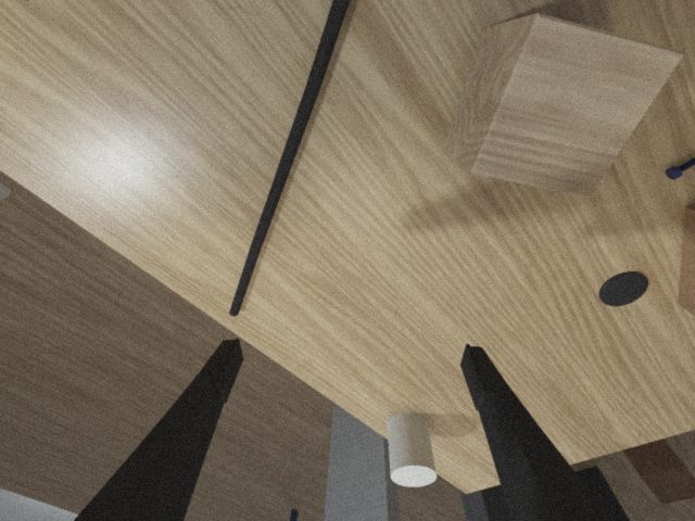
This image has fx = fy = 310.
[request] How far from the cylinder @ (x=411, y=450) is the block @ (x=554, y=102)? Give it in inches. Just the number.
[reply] 9.2
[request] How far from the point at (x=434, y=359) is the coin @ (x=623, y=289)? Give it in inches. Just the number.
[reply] 4.7
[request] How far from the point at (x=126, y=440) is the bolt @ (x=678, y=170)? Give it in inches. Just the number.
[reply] 117.4
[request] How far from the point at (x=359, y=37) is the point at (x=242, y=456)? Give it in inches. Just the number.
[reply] 107.1
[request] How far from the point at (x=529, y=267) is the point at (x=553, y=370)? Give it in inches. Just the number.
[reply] 3.8
